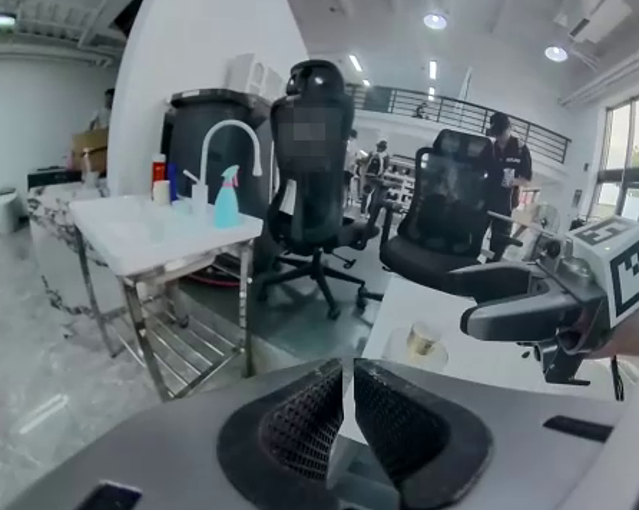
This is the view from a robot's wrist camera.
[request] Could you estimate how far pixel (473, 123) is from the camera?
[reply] 4.33 meters.
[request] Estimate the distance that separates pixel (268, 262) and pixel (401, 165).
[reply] 5.17 meters.
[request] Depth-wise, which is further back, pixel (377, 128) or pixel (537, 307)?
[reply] Pixel (377, 128).
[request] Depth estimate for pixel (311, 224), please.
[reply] 0.98 meters.
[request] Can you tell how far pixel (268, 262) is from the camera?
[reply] 1.51 meters.
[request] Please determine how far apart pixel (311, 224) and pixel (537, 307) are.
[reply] 0.91 meters.
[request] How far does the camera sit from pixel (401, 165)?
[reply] 5.28 meters.
